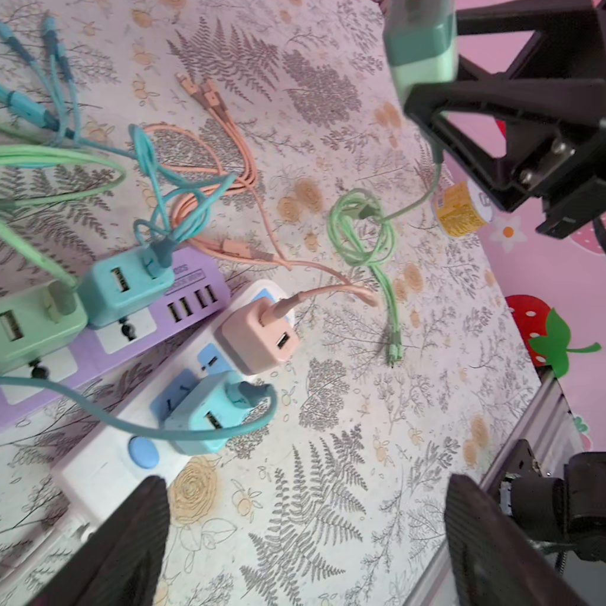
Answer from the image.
Which side of the image centre has room free of the purple power strip at 189,300, right or left?
=> right
Which gripper side, right or left, should face the purple power strip at 189,300 for a sideways push, as the camera sees it?
=> left
